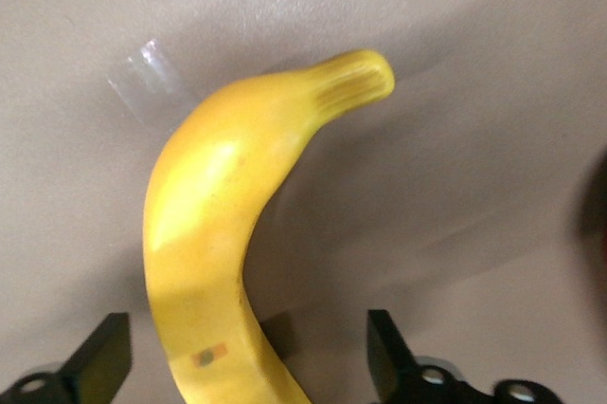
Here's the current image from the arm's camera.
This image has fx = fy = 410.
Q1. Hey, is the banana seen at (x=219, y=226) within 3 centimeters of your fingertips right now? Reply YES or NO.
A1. NO

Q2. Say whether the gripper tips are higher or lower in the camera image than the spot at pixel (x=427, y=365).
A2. higher

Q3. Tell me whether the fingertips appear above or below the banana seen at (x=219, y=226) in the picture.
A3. below

